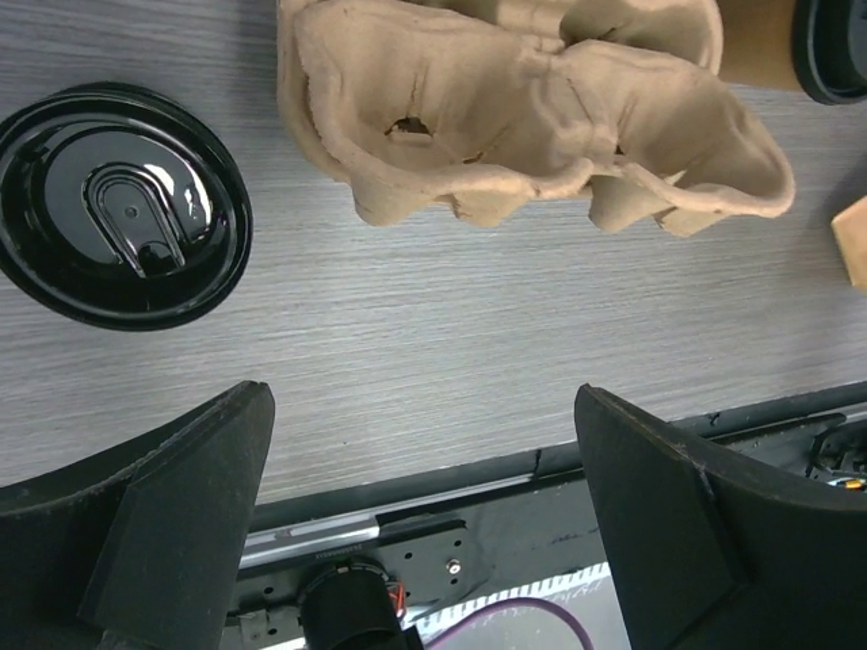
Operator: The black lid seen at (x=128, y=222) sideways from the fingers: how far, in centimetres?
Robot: left 11.5
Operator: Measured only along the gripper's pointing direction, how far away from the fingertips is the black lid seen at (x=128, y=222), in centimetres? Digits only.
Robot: 8.2
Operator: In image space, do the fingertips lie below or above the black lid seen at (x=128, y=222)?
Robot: below
